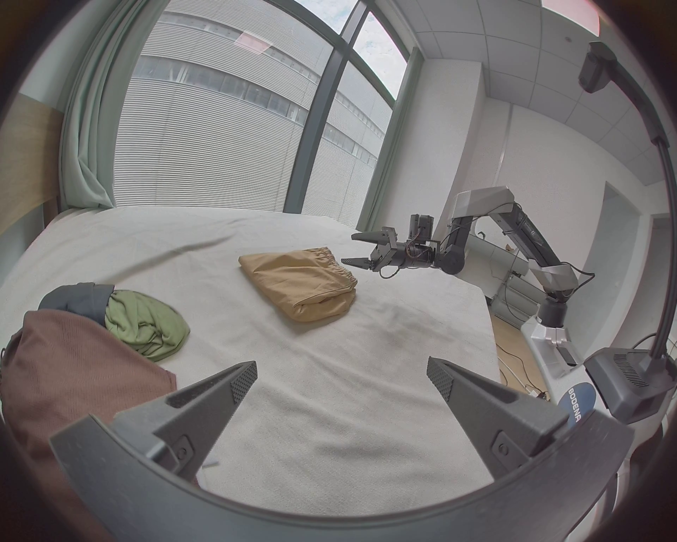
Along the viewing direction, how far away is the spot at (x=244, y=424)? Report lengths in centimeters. about 14.8cm
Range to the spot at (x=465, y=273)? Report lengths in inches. about 87.4in
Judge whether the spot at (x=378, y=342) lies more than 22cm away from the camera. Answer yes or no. yes
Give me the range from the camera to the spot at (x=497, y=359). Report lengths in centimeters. about 36.7cm
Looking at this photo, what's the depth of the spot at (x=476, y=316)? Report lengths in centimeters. about 58.4cm
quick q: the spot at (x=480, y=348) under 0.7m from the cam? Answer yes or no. yes
